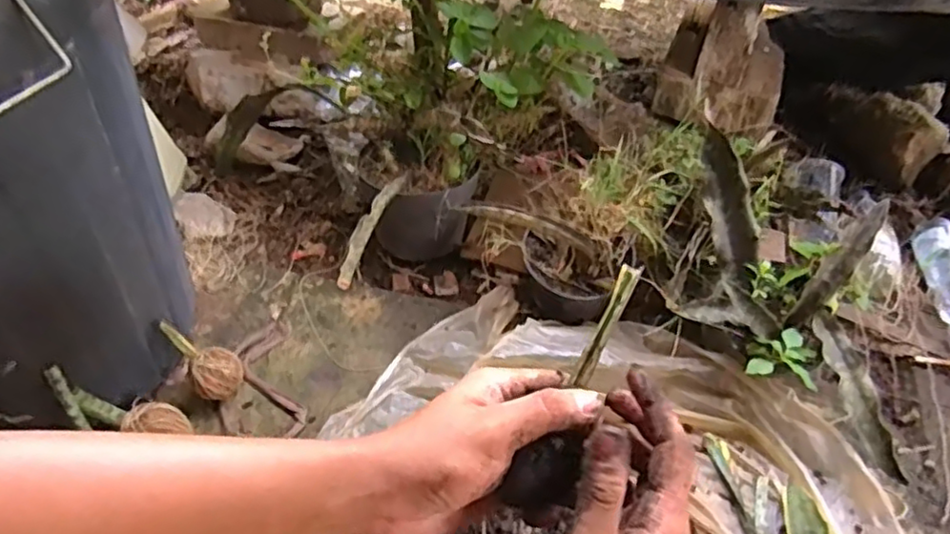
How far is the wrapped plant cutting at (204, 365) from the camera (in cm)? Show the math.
Edges: (159, 328), (244, 367)
Real size ≈ 11.1 cm
Apparent size = √((244 - 159)² + (367 - 328)²) = 94 px
Focal length ≈ 660 px
Depth = focal length × real size / apparent size = 660 × 11.1 / 94 = 77.9 cm
